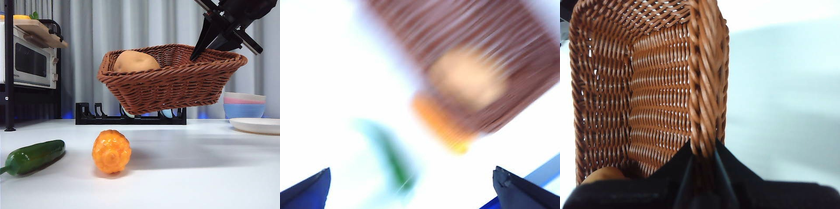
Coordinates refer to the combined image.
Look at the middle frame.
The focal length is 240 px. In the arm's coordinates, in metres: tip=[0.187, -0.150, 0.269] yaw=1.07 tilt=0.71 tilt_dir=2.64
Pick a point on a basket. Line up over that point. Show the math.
Basket: at (461, 31)
Going straight down, the gripper lands at: (412, 201)
Error right in the picture ~ 0.081 m
Error up in the picture ~ 0.267 m
Picture right, in the arm's axes = (cos(yaw), sin(yaw)) = (cos(1.07), sin(1.07)) = (0.480, 0.877)
Picture up, in the arm's axes = (-sin(yaw), cos(yaw)) = (-0.877, 0.480)
Move = error right * picture right + error up * picture up = 0.081 * (0.480, 0.877) + 0.267 * (-0.877, 0.480) = (-0.195, 0.199) m
Target = tip + move = (0.187, -0.150) + (-0.195, 0.199) = (-0.008, 0.049) m
Length of the move = sqrt((-0.195)**2 + 0.199**2) = 0.279 m
Lined up before the move (within 0.02 m)? 0.279 >= 0.02, so no
